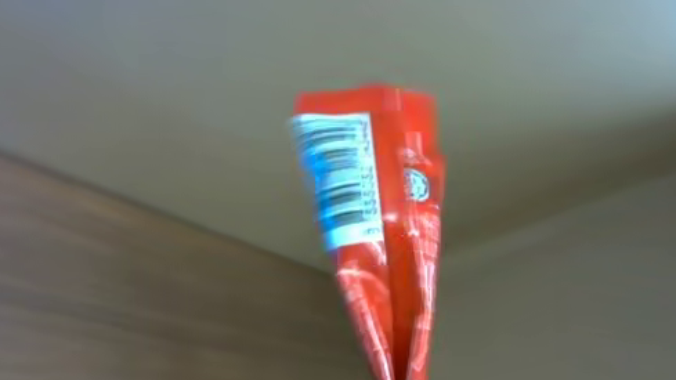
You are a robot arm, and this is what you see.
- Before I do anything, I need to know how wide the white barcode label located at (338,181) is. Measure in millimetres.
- roughly 14 mm
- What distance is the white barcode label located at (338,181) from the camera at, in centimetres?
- roughly 9.5 cm
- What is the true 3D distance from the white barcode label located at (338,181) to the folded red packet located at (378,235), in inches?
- roughly 0.6 in
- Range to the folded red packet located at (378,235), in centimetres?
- roughly 9.3 cm
